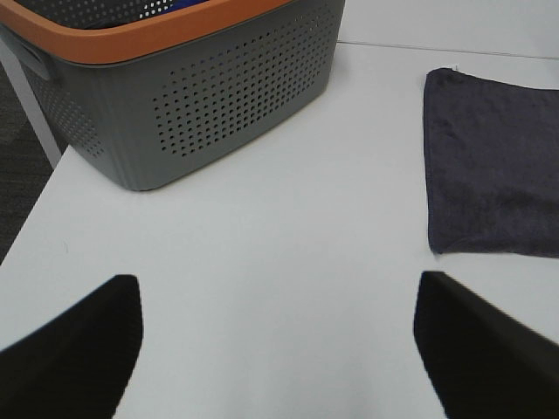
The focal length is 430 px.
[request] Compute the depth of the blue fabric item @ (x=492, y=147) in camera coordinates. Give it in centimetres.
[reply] 54.9
